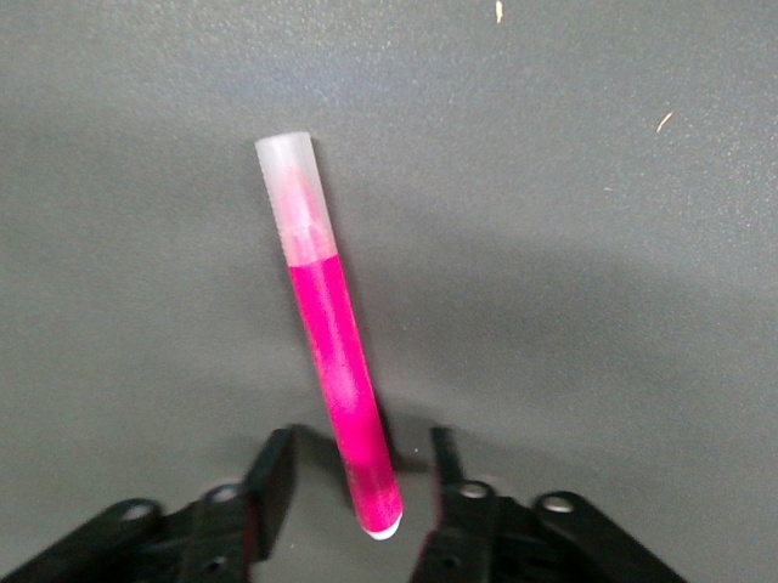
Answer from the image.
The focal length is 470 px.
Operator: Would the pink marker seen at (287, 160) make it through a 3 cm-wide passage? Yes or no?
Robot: yes
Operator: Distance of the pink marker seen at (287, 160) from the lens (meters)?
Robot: approx. 0.131 m
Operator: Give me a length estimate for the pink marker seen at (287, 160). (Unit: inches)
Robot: approx. 5.2 in
